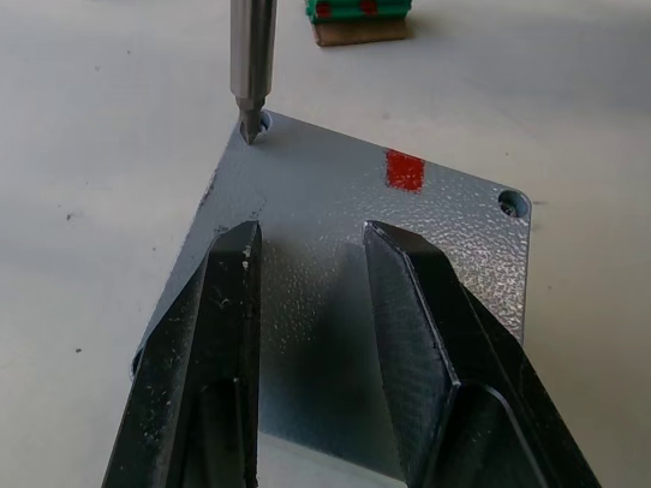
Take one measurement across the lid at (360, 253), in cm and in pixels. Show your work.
Physical span ≈ 6.7 cm
Edge pixels: (296, 442), (396, 151)
Apparent span = √((396 - 296)² + (442 - 151)²) = 308 px
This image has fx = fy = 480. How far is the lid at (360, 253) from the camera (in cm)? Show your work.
Depth = focal length × physical span / apparent span = 480 × 6.7 / 308 = 10.4 cm
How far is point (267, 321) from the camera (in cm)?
9.4
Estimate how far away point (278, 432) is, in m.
0.085
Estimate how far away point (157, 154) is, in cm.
17.1
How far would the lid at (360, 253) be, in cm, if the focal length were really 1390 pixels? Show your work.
Depth = focal length × physical span / apparent span = 1390 × 6.7 / 308 = 30.2 cm
